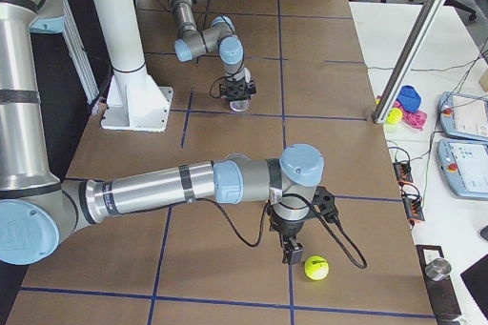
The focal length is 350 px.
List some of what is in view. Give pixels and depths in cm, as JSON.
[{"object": "yellow tennis ball on cloth", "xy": [395, 115], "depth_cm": 155.1}, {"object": "aluminium frame post", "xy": [408, 61], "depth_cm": 120.2}, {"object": "silver metal cup", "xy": [438, 269], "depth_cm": 108.2}, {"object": "blue cloth", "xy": [409, 98], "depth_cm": 164.7}, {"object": "pink cloth", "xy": [418, 118], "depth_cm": 158.0}]
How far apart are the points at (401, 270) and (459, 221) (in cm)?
41.8
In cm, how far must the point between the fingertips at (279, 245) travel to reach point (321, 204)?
17.7
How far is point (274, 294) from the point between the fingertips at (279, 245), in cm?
22.9
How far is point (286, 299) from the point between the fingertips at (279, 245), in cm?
23.8
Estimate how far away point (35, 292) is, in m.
1.030
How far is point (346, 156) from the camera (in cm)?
133.9
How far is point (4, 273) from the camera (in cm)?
111.3
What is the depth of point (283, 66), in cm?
166.2
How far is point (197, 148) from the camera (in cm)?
135.8
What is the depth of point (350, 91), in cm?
155.8
